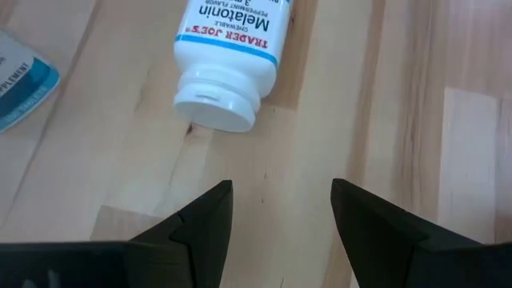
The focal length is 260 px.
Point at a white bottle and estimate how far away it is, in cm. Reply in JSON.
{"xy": [232, 34], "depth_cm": 11.3}
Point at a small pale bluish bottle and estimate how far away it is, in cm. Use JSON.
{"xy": [29, 75], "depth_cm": 12.5}
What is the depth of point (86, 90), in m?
0.145
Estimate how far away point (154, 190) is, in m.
0.136
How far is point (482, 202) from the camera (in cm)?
14.3
